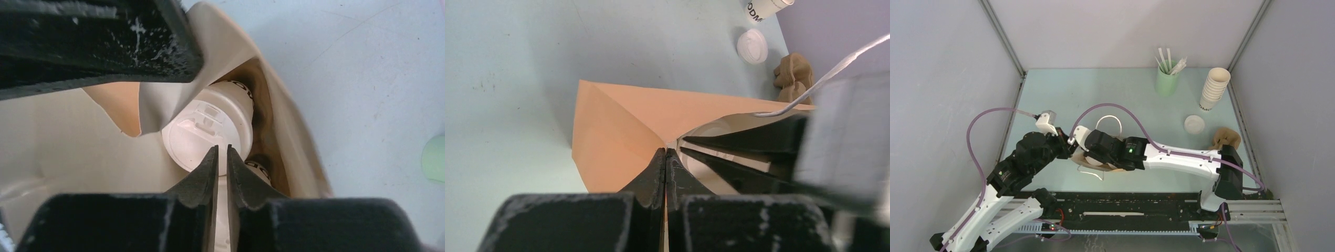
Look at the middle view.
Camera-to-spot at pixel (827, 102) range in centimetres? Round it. About 7 cm
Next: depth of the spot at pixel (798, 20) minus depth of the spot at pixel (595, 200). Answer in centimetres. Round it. About 74 cm
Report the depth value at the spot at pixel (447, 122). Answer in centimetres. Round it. About 29 cm
